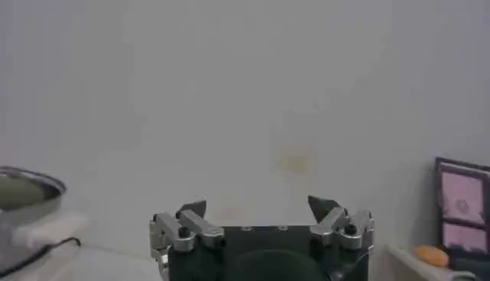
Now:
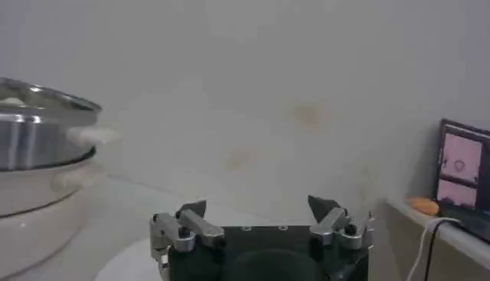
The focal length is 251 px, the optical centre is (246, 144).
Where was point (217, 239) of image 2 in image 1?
on the gripper
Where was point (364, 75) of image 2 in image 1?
[350, 120]
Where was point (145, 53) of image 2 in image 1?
[123, 113]
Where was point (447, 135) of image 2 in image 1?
[444, 174]
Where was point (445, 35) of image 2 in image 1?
[425, 74]
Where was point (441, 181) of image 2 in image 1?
[445, 225]
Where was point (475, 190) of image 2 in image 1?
[484, 232]
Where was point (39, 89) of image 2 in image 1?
[3, 171]
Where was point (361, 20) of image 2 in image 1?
[340, 65]
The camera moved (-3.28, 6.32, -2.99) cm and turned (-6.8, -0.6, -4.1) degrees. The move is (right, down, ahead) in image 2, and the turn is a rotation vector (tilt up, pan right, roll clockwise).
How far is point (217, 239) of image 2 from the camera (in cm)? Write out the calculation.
In image 1: it moves with the camera, so can't triangulate
Estimated depth ~ 12.4 cm
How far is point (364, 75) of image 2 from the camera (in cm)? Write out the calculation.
In image 1: (350, 120)
Lens distortion: small
With the camera's turn undone = (350, 120) rotated by (6.8, 0.6, 4.1) degrees = (357, 97)
Shift in y = 97 - 75 = 22 px
Pixels from centre = 97 - 144 = -47 px
Depth = (focal length * move down - pixels from centre * move ahead) / shift = (251 * 6.32 - (-47) * (-2.99)) / 22 = (1586.32 - 140.53) / 22 = 1445.79 / 22 = 65.7 cm
